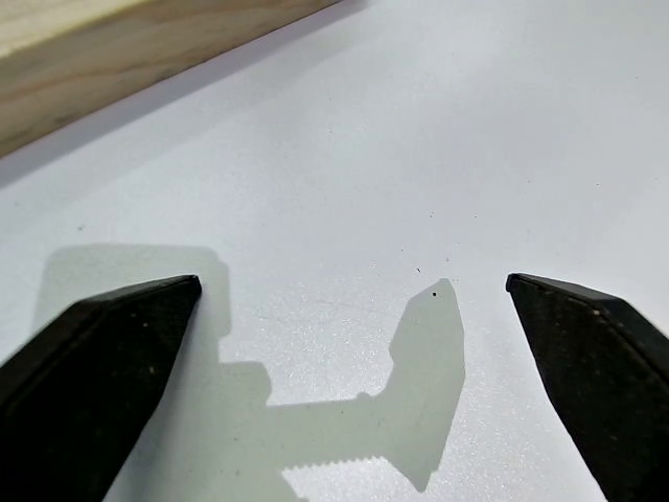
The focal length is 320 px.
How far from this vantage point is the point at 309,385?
0.323ft

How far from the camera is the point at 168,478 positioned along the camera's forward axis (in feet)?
0.27

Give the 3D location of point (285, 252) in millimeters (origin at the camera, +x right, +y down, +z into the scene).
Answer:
(-20, -5, 111)

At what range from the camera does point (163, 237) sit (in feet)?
0.34

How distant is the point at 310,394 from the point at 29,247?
96 mm

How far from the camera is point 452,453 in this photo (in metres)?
0.10

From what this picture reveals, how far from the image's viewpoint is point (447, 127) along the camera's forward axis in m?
0.14

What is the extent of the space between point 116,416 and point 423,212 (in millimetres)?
114

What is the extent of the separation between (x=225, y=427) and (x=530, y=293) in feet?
0.31

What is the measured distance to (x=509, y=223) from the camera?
134 mm

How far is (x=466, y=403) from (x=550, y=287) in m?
0.05

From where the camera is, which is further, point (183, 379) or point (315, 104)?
point (315, 104)

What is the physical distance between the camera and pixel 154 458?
3.32 inches

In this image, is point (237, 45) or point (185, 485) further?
point (237, 45)

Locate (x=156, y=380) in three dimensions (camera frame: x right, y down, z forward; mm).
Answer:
(-46, 27, 77)

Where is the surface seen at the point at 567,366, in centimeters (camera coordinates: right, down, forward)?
(5.0, 2.3, 7.2)

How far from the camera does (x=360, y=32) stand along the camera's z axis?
0.499 ft

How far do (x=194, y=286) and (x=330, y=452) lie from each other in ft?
0.21

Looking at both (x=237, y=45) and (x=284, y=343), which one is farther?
(x=237, y=45)

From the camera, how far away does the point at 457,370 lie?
110mm

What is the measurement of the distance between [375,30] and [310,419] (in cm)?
17.3
